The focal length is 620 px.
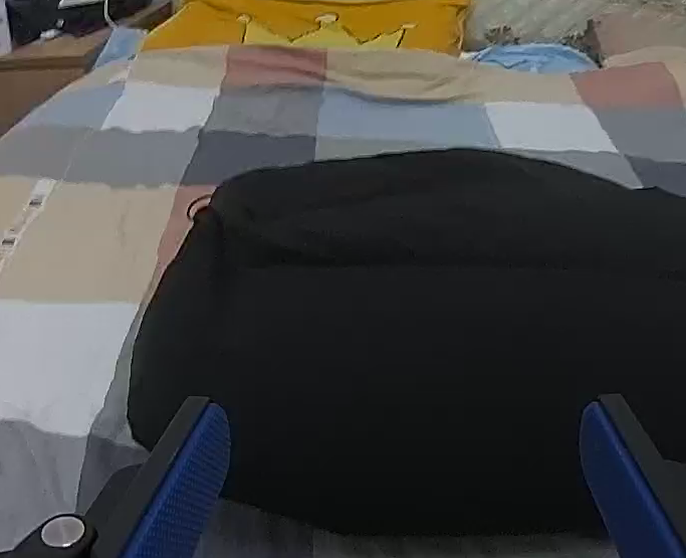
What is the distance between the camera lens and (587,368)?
0.328 metres

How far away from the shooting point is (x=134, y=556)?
3.03 inches

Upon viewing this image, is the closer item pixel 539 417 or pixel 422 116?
pixel 539 417

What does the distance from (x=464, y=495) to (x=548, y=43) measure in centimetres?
117.2

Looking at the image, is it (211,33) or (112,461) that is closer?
(112,461)

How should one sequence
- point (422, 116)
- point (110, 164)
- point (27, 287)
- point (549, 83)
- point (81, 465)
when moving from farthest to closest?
point (549, 83) → point (422, 116) → point (110, 164) → point (27, 287) → point (81, 465)

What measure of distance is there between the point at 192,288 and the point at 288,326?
6.5 centimetres

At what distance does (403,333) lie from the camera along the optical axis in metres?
0.331

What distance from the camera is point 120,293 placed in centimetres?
60.5

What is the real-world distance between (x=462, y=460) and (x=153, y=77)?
93.1cm

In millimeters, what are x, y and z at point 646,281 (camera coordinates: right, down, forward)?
(189, 3, 354)

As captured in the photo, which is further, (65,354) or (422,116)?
(422,116)

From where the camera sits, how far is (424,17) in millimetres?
1104

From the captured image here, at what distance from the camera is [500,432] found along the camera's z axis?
0.323 meters

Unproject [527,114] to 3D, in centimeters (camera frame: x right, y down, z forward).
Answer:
(29.6, -26.6, 94.0)

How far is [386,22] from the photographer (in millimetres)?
1096

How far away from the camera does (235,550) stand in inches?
15.31

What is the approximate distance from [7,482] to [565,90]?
100.7 centimetres

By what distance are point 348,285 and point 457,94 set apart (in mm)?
730

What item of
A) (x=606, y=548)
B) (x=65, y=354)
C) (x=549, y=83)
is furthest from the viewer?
(x=549, y=83)

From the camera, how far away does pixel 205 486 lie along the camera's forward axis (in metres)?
0.107

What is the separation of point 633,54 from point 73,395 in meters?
1.083

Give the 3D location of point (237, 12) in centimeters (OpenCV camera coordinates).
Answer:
(-22.4, -53.5, 116.2)
